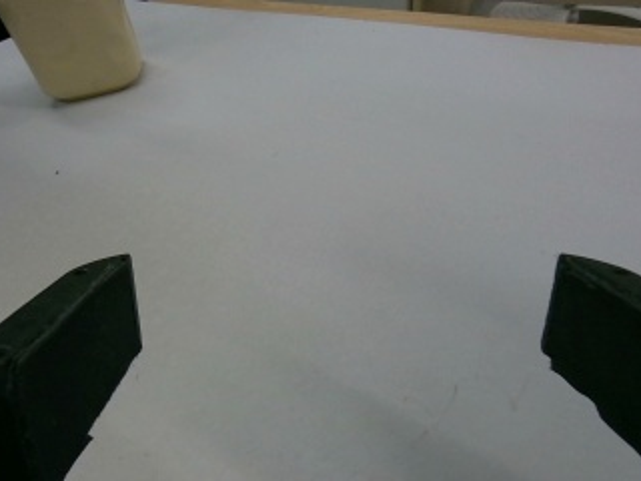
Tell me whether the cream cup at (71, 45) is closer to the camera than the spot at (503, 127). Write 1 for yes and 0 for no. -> 0
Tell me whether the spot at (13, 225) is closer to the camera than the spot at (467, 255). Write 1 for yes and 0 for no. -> 0
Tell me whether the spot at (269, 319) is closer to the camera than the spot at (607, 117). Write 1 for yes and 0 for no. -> 1
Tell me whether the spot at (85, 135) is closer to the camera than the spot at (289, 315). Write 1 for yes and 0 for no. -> 0
